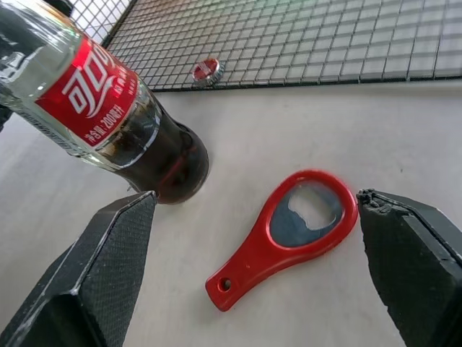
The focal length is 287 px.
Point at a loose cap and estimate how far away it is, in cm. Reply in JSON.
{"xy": [207, 70], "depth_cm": 23.9}
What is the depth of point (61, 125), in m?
0.136
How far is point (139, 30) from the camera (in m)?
0.348
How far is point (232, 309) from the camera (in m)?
0.145
